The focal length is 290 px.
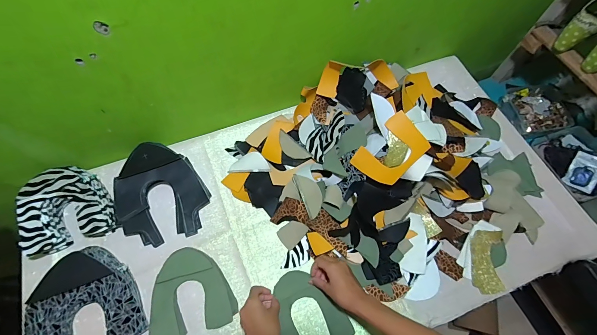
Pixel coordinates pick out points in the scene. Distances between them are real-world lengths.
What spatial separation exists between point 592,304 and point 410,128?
67.0cm

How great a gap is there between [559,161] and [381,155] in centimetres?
56.2

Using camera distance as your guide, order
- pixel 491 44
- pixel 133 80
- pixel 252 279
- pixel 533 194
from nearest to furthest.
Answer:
pixel 133 80, pixel 252 279, pixel 533 194, pixel 491 44

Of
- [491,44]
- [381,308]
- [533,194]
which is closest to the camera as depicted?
[381,308]

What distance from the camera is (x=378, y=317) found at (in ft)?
1.56

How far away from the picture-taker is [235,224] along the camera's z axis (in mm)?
665

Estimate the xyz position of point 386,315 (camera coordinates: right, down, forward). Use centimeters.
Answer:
(14.4, 24.2, 47.6)

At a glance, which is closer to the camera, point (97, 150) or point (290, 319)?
point (290, 319)

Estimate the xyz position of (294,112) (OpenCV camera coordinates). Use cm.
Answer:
(-1.0, -14.5, 77.3)

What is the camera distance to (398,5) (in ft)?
2.07

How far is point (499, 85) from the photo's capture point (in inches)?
39.10

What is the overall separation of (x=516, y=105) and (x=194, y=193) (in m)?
0.96

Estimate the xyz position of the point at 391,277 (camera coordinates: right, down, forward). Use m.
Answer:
(0.182, 0.217, 0.575)

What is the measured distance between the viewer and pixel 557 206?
677mm

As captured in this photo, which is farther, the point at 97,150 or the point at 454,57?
the point at 454,57

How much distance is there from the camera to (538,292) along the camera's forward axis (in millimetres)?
1083

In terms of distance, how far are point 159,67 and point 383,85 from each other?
19.20 inches

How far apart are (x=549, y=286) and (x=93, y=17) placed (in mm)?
1488

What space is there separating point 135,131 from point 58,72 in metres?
0.20

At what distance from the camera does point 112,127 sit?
2.044ft

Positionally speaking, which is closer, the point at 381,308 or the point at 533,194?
the point at 381,308

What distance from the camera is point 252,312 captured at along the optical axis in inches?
20.23

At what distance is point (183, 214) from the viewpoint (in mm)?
658
